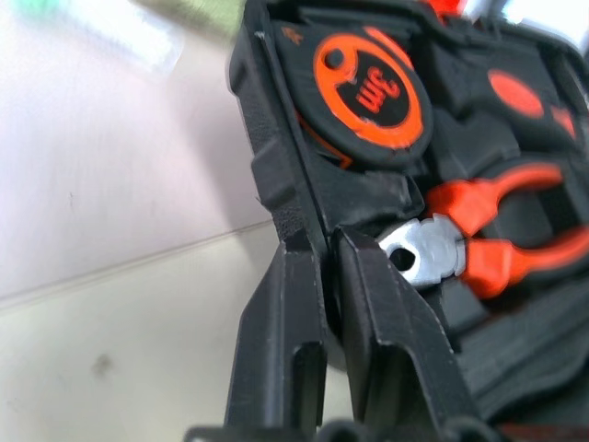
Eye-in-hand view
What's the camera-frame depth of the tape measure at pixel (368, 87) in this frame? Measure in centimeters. It's 11.9 centimeters away.
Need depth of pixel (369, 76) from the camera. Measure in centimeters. Close to 12.0 centimeters.
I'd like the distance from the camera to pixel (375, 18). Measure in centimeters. Pixel (375, 18) sits about 14.0 centimeters away.
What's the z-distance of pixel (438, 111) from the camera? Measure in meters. The depth is 0.138 meters.
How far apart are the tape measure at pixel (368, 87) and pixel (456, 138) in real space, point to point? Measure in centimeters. Just about 4.0 centimeters.
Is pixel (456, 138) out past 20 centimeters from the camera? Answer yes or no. no
